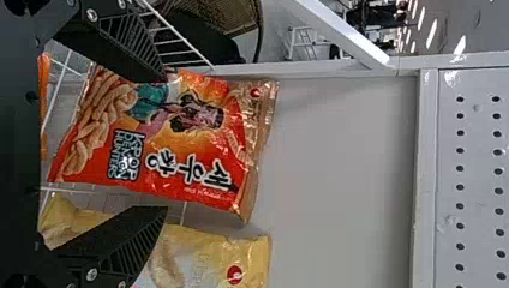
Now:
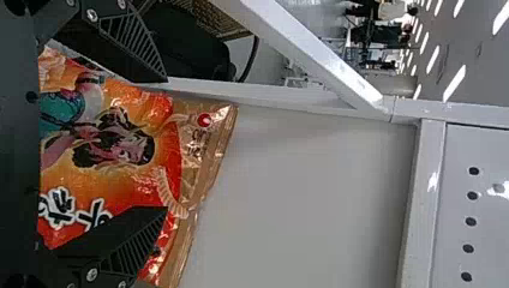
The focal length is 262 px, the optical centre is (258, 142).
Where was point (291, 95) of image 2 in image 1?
[316, 66]
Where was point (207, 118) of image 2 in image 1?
[256, 91]
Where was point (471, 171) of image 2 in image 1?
[457, 99]
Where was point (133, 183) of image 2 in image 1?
[213, 141]
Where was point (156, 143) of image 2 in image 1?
[224, 112]
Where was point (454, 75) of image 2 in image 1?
[455, 46]
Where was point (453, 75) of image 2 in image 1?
[453, 46]
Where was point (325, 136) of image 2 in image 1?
[349, 93]
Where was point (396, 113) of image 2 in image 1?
[401, 67]
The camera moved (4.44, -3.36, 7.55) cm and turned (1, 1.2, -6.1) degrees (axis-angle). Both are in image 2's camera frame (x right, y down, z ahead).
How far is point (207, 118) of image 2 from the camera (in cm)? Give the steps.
Same point in image 1: (256, 91)
Lens distortion: small
Corrected for the turn = (256, 91) rotated by (-1, -1.2, 6.1) degrees = (256, 95)
Disparity in x = 256 - 207 = 49 px
Pixels from centre = 256 - 258 = -2 px
Depth = (focal length * move right - pixels from centre * move ahead) / disparity = (262 * 4.44 - (-2) * 7.55) / 49 = (1163.28 - (-15.1)) / 49 = 1178.38 / 49 = 24.0 cm
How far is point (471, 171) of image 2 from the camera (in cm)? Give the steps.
Same point in image 1: (457, 99)
Lens distortion: small
Corrected for the turn = (457, 99) rotated by (-1, -1.2, 6.1) degrees = (451, 125)
Disparity in y = 125 - 171 = -46 px
Pixels from centre = 125 - 142 = -17 px
Depth = (focal length * move down - pixels from centre * move ahead) / disparity = (262 * (-3.36) - (-17) * 7.55) / (-46) = (-880.32 - (-128.35)) / (-46) = -751.97 / (-46) = 16.3 cm
